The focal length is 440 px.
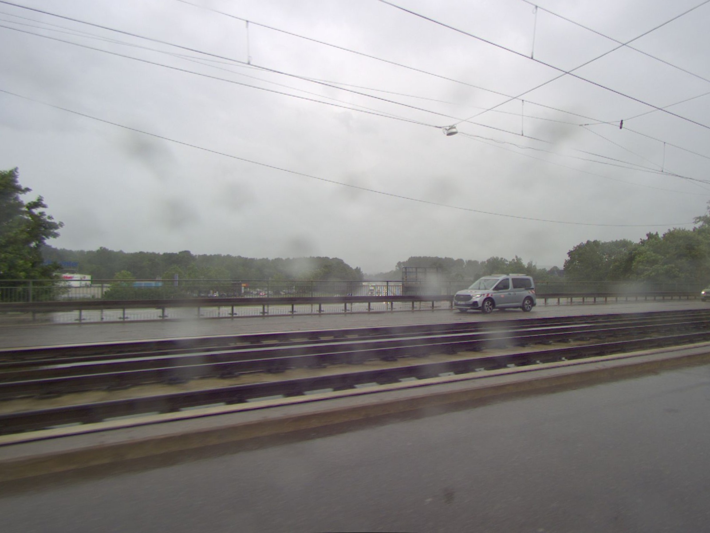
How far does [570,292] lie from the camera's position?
28.9 m

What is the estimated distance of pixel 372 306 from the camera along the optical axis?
20674 millimetres

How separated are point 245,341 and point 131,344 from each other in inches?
95.4

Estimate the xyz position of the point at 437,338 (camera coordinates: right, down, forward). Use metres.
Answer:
(1.59, 1.33, 8.32)

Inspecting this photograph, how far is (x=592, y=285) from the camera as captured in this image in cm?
3592

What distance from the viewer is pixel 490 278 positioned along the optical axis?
20.6 meters

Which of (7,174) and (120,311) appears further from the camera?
(7,174)

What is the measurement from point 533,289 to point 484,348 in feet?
48.2

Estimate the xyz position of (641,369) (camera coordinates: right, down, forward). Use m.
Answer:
(4.67, 1.61, 6.95)

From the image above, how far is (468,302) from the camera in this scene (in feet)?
68.2

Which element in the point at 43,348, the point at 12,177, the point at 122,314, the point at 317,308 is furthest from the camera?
the point at 12,177

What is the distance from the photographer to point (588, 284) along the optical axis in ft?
117

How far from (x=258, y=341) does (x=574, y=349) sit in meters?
5.91

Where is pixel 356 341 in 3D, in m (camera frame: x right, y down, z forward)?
(0.04, 1.36, 8.24)

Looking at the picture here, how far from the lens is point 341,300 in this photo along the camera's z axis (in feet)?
68.9

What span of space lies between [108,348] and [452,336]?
678 centimetres

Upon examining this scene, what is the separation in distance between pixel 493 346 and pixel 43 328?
11231mm

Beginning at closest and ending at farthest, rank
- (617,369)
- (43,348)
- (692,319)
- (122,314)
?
(617,369)
(43,348)
(692,319)
(122,314)

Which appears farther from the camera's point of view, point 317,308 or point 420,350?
point 317,308

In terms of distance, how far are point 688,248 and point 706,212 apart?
3404 cm

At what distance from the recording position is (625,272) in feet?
195

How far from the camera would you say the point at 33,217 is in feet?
73.8

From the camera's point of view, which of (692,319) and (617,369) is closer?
(617,369)
